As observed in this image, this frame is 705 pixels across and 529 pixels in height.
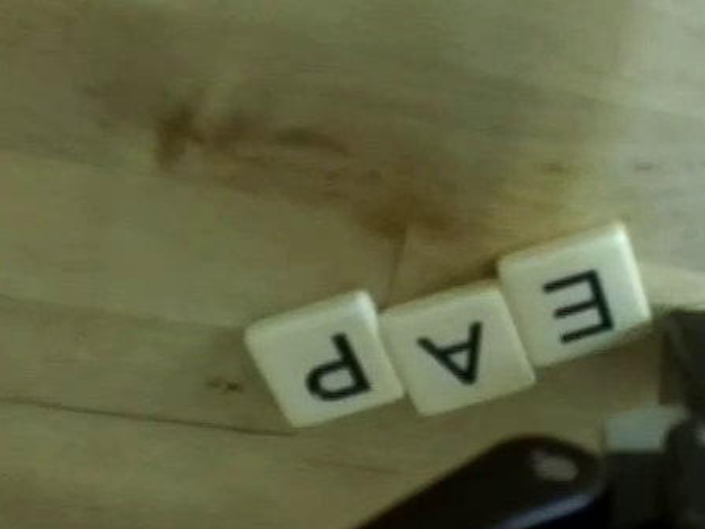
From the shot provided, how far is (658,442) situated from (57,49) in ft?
0.286

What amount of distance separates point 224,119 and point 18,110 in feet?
0.083

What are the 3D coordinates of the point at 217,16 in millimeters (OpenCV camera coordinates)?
(-16, -30, 145)

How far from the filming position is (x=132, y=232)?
0.535 ft

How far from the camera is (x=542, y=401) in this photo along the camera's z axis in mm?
177

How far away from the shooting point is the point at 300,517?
0.629 ft

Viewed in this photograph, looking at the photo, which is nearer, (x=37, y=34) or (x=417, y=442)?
(x=37, y=34)

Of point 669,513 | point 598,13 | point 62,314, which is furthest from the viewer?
point 62,314

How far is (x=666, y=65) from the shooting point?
0.146 meters

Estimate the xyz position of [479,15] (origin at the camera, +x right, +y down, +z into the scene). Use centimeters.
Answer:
(1.6, -3.1, 14.4)

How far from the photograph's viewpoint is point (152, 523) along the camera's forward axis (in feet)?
0.634

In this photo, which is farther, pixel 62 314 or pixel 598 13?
pixel 62 314

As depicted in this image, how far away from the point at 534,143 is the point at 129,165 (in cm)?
5.3

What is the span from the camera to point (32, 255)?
165 millimetres

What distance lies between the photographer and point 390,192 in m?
0.158

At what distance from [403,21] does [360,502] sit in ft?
0.271

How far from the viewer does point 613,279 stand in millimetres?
160

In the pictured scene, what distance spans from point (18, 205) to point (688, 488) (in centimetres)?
9.6

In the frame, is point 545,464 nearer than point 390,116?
Yes

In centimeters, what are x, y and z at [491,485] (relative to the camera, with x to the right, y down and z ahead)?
(1.4, 2.2, 11.6)

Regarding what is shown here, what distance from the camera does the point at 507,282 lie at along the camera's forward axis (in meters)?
0.161

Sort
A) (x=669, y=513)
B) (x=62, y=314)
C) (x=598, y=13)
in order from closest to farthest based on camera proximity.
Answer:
(x=669, y=513), (x=598, y=13), (x=62, y=314)
